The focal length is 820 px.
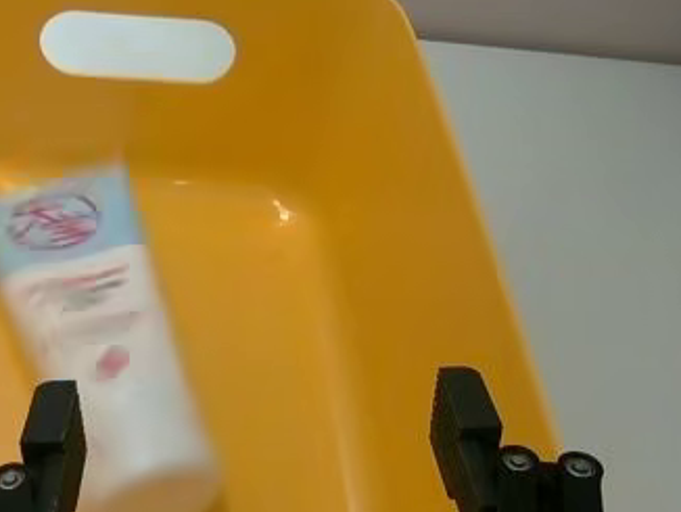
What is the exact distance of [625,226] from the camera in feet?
1.37

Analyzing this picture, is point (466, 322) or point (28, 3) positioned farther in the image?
point (28, 3)

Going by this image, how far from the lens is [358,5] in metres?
0.31

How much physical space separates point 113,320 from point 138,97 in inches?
4.03

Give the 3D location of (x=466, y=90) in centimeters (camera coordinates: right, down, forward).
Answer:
(6.7, -8.9, 46.5)

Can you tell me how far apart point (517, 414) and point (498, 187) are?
218 mm

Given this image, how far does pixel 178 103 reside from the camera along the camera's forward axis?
0.34m

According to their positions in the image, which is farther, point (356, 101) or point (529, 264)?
point (529, 264)

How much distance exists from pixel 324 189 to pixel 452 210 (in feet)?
0.37

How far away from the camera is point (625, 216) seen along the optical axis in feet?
1.39

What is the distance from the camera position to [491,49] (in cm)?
49.6

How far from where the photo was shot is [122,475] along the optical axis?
0.799 ft

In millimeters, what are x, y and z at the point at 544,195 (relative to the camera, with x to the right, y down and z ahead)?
(98, -29, 420)

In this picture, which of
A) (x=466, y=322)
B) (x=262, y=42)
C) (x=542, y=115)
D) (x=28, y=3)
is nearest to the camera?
(x=466, y=322)

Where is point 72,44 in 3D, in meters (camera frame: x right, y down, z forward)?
(-0.145, -0.114, 0.434)

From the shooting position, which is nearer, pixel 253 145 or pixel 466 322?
pixel 466 322

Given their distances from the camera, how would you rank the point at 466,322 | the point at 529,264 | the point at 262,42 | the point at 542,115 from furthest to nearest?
1. the point at 542,115
2. the point at 529,264
3. the point at 262,42
4. the point at 466,322

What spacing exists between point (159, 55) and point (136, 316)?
21.4cm

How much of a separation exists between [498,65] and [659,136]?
0.309 feet

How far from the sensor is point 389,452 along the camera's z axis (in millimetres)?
291

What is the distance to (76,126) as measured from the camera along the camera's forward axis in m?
0.34

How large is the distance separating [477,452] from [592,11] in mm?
388

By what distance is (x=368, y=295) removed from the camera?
31.8cm
